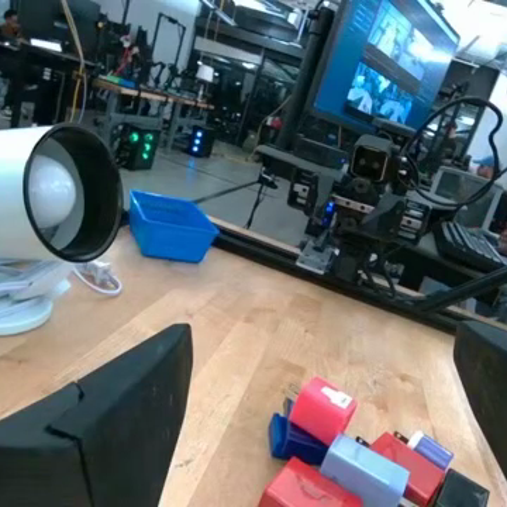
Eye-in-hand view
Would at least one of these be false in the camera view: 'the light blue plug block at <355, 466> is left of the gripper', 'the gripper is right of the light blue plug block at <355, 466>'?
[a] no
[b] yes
b

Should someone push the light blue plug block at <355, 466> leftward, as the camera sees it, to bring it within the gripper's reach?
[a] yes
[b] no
a

